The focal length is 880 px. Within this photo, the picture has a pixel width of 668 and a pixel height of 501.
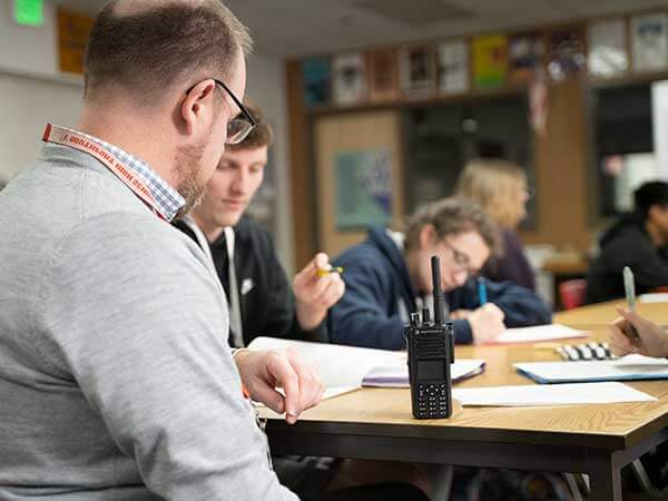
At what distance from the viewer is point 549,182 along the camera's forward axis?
7.07 m

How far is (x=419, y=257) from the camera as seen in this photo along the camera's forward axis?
2689 millimetres

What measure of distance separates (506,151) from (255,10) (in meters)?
2.43

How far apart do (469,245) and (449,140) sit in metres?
5.06

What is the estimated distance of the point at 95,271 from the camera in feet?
2.95

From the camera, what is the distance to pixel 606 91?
22.6ft

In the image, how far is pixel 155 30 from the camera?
42.0 inches

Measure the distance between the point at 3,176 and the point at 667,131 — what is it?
15.6 feet

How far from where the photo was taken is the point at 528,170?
7.17 meters

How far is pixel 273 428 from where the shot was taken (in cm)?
142

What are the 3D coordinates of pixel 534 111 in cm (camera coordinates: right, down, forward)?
(161, -111, 707)

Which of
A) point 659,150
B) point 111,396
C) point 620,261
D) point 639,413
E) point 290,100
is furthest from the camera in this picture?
point 290,100

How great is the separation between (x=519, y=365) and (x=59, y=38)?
519 centimetres

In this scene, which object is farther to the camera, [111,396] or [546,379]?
[546,379]

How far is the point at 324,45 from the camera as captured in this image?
7520 mm

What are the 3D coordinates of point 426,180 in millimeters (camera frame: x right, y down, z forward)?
(812, -607, 7703)

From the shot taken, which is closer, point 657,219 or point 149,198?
point 149,198

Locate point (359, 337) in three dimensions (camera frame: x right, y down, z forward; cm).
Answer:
(7, 23, 231)

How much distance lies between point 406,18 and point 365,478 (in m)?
5.34

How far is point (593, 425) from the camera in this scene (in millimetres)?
1206

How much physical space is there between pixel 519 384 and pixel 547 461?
393mm

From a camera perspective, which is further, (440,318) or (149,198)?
(440,318)

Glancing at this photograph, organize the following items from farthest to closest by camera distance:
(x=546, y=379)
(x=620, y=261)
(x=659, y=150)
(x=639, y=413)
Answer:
(x=659, y=150)
(x=620, y=261)
(x=546, y=379)
(x=639, y=413)
